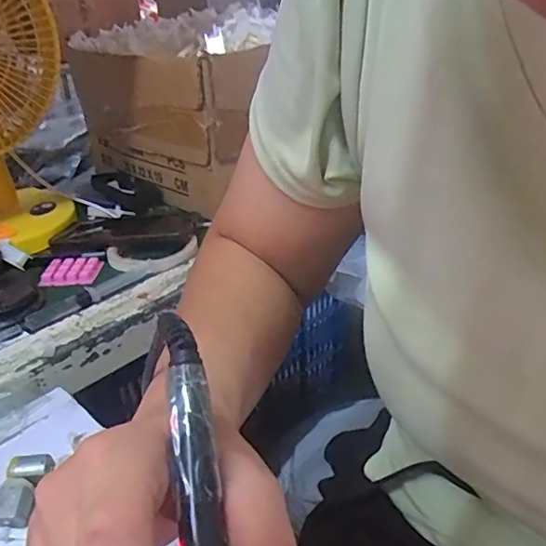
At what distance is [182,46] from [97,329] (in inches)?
16.08

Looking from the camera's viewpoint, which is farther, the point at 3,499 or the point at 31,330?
the point at 31,330

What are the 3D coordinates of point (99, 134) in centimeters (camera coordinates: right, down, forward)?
(-25.1, -19.8, 79.5)

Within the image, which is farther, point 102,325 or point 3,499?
point 102,325

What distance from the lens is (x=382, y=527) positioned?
351 mm

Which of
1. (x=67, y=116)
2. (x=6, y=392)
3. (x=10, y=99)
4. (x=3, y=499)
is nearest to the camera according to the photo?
(x=3, y=499)

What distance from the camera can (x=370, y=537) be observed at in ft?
1.144

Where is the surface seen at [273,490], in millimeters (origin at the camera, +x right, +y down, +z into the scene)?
(0, 74, 181)

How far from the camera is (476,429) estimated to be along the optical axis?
0.768 ft

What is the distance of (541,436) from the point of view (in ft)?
0.695

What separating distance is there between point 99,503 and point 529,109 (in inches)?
7.59

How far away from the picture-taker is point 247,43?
0.687 metres

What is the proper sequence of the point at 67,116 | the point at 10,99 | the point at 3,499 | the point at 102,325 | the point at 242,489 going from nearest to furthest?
the point at 242,489, the point at 3,499, the point at 102,325, the point at 10,99, the point at 67,116

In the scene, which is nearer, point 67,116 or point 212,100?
point 212,100

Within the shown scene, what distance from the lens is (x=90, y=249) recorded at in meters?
0.617

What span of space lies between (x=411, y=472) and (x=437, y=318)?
0.564 ft

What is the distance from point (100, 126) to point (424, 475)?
2.134ft

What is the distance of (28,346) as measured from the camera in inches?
17.23

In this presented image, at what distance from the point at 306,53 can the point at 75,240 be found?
0.440 metres

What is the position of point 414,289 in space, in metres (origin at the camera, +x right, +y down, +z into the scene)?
(0.060, 0.008, 0.247)

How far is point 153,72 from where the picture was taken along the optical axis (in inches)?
26.55

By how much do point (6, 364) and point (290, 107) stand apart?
0.297 m

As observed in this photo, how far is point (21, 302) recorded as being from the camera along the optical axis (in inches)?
20.29
